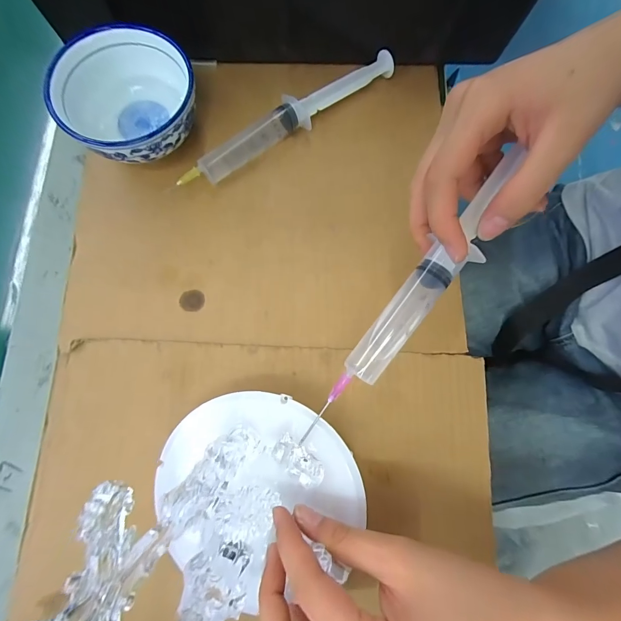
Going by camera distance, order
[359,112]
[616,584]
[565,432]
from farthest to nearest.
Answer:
1. [565,432]
2. [359,112]
3. [616,584]

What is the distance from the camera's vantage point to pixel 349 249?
0.281 meters

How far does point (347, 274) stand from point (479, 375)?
0.123 metres

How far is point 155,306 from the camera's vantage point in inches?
10.28

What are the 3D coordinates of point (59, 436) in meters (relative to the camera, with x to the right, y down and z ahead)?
(-0.171, 0.086, 0.238)

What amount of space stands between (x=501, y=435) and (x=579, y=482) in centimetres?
8.6

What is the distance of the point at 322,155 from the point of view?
0.295 m

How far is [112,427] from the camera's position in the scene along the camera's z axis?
0.762 ft

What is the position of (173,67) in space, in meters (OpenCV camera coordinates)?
(-0.105, -0.187, 0.269)

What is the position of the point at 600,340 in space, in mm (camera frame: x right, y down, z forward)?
(309, 32, 371)

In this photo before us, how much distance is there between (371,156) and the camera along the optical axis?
294 millimetres

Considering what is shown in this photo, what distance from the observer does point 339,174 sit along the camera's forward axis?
293 millimetres

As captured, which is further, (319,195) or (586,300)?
(586,300)

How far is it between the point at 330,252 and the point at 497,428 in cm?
24.3

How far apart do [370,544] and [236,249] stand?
0.692ft

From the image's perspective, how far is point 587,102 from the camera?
0.528ft

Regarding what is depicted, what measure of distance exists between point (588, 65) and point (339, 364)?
20.9 cm

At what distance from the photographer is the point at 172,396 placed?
0.788 feet

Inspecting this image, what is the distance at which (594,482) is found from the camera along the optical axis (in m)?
0.339

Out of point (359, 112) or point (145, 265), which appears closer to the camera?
point (145, 265)

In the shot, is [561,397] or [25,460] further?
[561,397]

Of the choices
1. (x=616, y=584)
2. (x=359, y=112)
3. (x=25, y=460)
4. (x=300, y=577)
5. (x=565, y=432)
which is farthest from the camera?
(x=565, y=432)

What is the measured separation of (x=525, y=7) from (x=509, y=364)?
33.8 centimetres
